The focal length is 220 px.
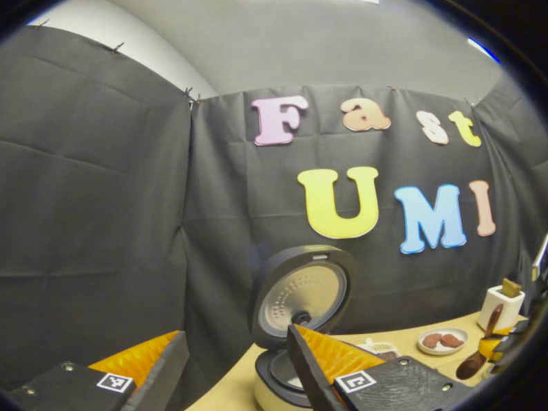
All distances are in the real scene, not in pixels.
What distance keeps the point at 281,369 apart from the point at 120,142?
39.62 inches

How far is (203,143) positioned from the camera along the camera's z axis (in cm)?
111.2

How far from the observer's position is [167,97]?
1029 millimetres

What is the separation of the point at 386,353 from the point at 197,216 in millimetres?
1017

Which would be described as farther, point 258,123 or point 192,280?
point 258,123

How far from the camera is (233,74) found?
2.490m

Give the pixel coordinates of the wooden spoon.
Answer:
(475, 358)

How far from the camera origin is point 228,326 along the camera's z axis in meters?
0.851

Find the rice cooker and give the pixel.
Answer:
(292, 384)

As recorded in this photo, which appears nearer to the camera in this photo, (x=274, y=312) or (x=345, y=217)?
(x=274, y=312)

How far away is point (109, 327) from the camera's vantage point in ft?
1.550

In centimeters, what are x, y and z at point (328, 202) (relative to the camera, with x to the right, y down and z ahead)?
(23.2, -1.5, 91.8)

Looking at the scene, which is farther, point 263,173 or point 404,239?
point 263,173

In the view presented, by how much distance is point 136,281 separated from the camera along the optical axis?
25.72 inches

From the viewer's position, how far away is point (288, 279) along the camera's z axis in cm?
40.0

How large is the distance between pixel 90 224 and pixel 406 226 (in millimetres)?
1228

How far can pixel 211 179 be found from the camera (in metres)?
1.039

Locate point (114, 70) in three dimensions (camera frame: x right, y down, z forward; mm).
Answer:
(-696, -763, 639)

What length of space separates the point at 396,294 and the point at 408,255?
19.6 centimetres
